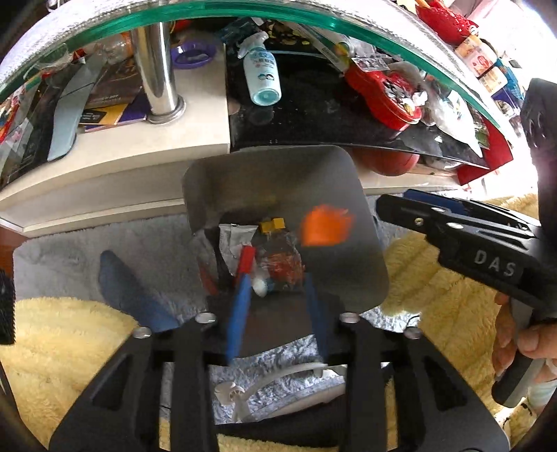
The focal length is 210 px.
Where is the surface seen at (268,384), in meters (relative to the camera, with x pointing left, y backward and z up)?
(0.023, -0.354, -0.336)

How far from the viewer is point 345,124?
28.2cm

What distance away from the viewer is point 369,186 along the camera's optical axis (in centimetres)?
47.0

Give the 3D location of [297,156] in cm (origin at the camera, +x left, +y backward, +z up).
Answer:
(-2.0, -24.0, 7.8)

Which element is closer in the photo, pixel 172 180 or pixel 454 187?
pixel 172 180

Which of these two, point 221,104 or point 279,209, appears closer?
point 221,104

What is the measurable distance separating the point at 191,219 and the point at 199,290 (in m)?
0.24

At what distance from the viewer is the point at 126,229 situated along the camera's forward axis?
0.36m

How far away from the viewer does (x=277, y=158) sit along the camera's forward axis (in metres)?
0.23

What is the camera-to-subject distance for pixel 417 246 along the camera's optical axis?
0.28m

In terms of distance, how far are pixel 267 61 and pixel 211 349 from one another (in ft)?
1.00

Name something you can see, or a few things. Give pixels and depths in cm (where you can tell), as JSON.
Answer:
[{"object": "dark metal trash bin", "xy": [251, 181]}, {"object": "bin among wrappers", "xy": [282, 264]}, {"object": "chrome leg", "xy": [157, 70], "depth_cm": 13.9}, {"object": "clear plastic tube", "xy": [259, 287]}]

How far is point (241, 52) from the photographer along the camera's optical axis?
0.807 ft

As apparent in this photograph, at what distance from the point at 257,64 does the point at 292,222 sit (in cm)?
27.5

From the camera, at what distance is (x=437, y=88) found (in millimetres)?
291

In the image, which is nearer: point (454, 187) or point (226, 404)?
point (226, 404)

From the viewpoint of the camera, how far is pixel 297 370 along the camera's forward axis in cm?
32.5

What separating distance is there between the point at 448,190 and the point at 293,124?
754mm
